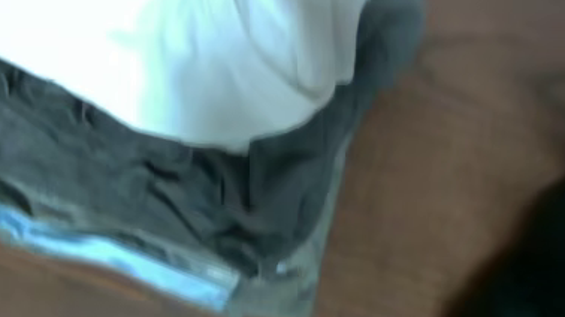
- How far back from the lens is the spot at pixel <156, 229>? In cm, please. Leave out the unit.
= 30.9
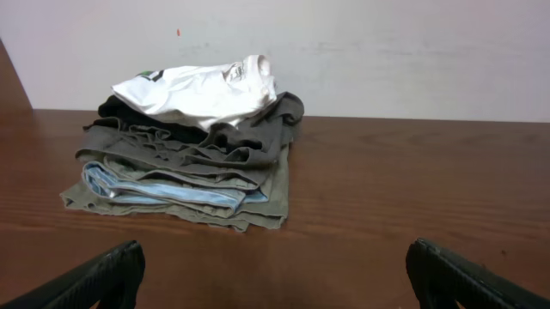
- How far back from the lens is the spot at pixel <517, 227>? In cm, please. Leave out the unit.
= 34.1
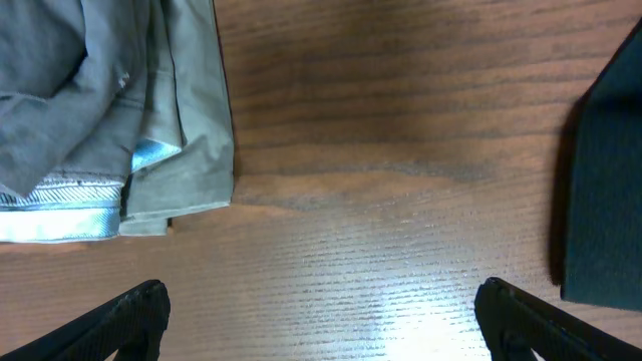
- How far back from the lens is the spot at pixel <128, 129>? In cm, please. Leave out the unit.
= 14.7
